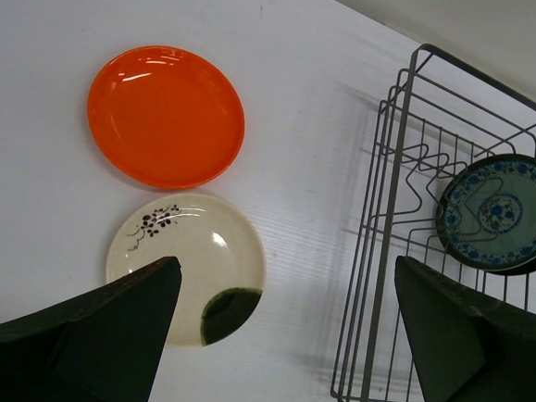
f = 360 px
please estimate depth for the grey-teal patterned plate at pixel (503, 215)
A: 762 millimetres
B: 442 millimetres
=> B
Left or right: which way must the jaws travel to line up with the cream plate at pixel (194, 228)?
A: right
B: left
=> B
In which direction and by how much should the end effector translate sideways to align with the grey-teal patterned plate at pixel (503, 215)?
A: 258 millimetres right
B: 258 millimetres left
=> A
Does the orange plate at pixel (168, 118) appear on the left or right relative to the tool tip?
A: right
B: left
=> B
